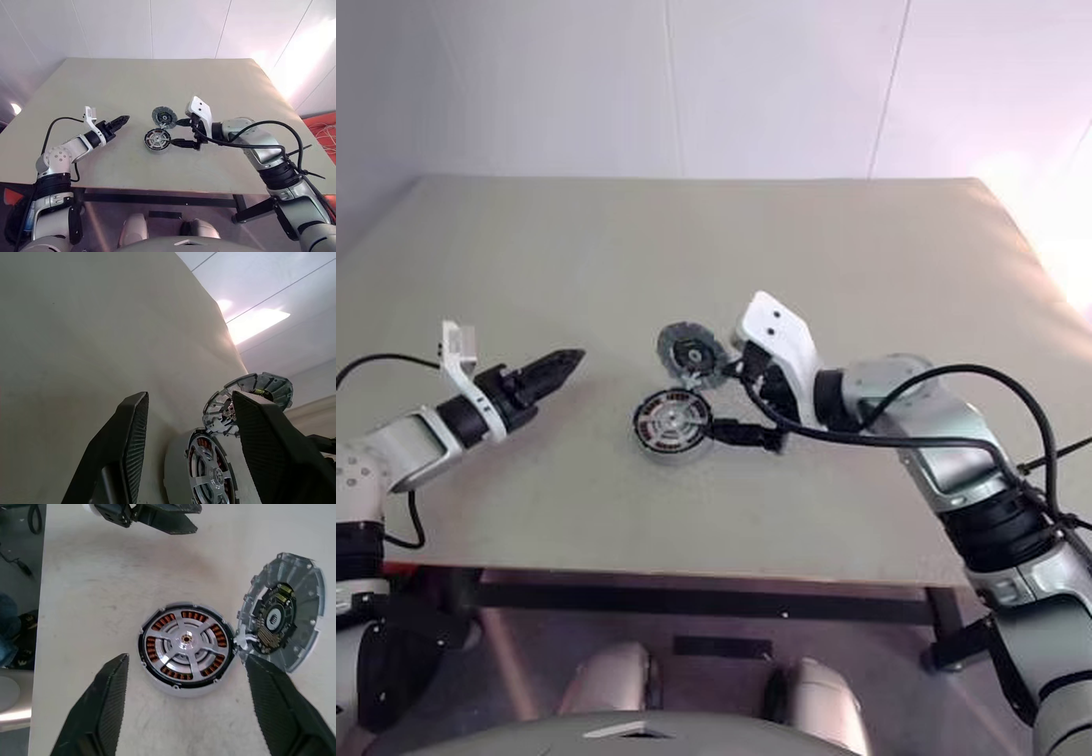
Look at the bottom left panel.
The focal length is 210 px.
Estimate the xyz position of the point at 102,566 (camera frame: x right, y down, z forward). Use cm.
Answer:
(-8.7, -8.9, 29.0)

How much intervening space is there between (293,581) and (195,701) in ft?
0.395

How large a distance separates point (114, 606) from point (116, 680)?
0.175 meters

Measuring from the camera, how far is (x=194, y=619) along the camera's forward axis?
7.93 inches

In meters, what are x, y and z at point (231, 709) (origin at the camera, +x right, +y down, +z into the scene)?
(0.058, 0.069, 0.179)

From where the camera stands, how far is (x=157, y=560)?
0.299 m

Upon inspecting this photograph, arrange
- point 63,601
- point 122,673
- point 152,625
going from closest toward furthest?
point 122,673 < point 152,625 < point 63,601

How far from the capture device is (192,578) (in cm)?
27.6

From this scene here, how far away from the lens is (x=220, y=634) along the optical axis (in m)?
0.195

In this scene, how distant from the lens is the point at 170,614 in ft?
0.667

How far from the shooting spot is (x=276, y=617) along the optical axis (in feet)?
0.466

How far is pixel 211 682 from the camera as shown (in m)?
0.170

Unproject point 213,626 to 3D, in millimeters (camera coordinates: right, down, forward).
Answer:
(47, -3, 199)

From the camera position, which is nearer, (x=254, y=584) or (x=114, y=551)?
(x=254, y=584)

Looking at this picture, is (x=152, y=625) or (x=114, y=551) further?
(x=114, y=551)

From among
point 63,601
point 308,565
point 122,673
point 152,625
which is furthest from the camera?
point 63,601

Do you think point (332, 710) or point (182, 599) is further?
point (182, 599)

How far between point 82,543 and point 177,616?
221 millimetres

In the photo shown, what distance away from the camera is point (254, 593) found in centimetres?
16.6

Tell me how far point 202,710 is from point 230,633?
74 millimetres

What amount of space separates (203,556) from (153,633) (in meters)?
0.172

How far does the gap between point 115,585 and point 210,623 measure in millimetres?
138

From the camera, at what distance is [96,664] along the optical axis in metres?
0.204
